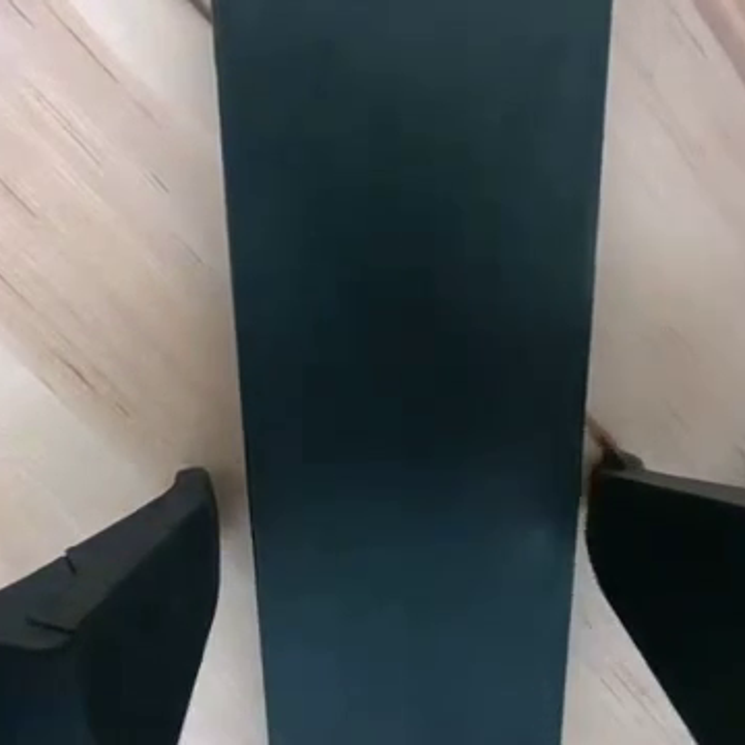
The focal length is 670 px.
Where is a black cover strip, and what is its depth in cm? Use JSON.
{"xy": [410, 106], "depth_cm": 8.3}
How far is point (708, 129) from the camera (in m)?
0.095
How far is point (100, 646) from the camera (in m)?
0.061
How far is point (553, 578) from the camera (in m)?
0.101
